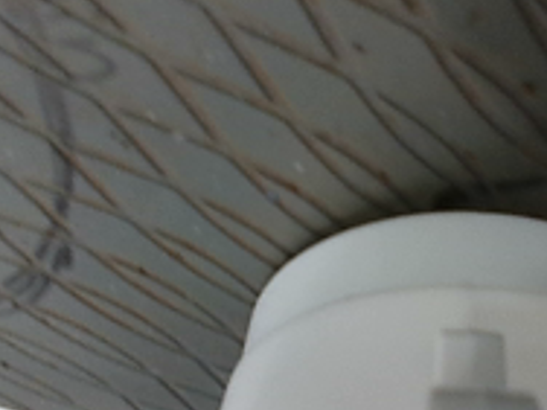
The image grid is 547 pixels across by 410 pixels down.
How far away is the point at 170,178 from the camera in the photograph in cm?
11.2

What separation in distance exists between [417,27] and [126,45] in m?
0.031

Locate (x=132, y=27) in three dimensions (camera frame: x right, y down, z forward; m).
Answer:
(-0.014, -0.018, 0.095)

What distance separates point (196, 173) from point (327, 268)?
20 mm

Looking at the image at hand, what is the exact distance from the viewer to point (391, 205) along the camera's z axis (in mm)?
109

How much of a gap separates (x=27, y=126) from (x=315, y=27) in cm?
3.9

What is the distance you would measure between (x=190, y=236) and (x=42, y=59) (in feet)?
0.103

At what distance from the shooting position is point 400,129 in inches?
3.92

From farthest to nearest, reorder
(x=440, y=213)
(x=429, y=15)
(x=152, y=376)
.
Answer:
(x=152, y=376) → (x=440, y=213) → (x=429, y=15)

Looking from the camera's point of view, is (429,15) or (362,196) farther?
(362,196)

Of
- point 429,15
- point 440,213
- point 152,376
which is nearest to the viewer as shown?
point 429,15

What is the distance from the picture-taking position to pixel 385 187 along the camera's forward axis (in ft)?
0.352

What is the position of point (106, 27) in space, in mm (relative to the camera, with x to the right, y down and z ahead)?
(-17, -18, 96)

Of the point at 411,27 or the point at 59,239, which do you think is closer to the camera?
the point at 411,27

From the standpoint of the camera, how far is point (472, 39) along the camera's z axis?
0.089 metres

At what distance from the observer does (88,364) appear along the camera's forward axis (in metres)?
0.150

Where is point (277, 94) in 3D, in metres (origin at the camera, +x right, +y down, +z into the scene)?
(0.001, -0.012, 0.099)

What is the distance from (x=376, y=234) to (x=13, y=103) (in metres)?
0.045

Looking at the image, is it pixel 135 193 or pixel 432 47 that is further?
pixel 135 193

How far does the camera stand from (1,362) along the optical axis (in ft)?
0.501

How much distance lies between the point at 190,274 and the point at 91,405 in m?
0.047

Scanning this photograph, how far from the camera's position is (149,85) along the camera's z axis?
0.101 meters

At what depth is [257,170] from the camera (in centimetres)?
10.9
